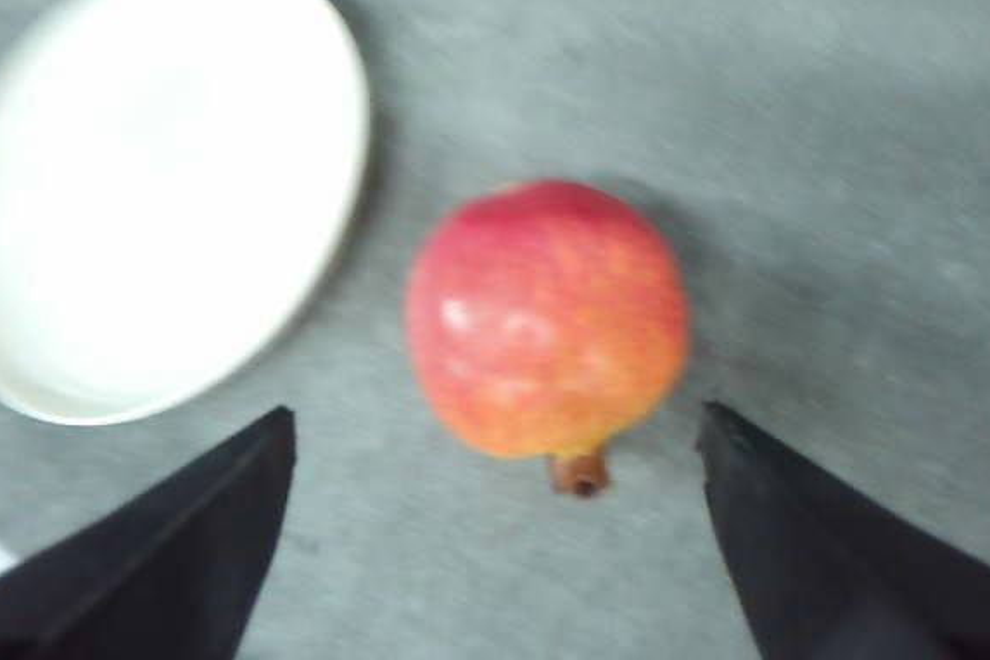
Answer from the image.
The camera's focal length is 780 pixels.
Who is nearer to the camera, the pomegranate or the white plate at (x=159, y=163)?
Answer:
the pomegranate
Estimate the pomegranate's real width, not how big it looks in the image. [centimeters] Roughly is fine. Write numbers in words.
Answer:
eight centimetres
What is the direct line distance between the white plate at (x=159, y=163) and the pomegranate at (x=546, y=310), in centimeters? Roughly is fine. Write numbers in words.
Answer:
twenty-three centimetres
